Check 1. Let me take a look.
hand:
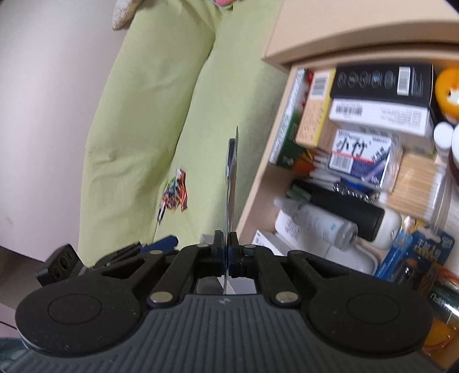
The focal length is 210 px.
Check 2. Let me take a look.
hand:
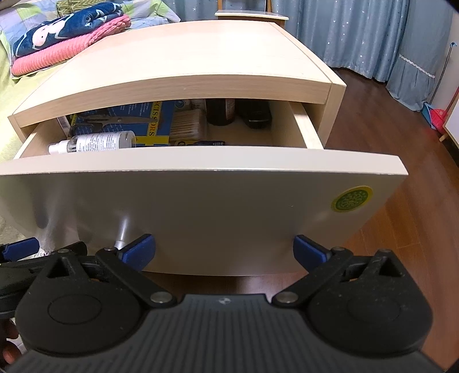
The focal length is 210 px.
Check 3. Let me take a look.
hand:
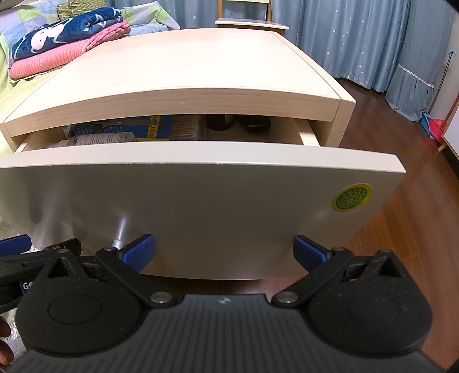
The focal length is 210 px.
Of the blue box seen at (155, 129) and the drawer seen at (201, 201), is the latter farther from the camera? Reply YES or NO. NO.
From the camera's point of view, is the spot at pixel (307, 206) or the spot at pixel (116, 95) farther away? The spot at pixel (116, 95).
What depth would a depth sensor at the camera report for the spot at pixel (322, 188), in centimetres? 9.1 cm.
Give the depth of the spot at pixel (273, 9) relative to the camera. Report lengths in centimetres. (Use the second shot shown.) 74.4 cm.
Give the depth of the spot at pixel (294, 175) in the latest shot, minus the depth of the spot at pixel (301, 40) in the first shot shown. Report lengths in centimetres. -8.5 cm.
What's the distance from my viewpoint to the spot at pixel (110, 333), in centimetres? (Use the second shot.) 3.8 cm.
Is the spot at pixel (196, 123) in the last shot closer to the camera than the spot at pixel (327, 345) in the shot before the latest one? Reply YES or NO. NO.
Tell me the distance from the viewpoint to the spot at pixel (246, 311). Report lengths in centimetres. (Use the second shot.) 5.1 cm.
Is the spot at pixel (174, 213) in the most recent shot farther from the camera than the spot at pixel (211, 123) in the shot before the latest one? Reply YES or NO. NO.
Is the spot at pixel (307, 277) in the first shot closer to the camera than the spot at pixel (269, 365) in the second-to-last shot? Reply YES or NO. NO.
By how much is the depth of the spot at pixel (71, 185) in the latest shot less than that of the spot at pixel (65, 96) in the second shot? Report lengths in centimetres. 4.5 cm.
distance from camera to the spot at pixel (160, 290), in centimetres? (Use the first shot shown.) 6.0 cm.
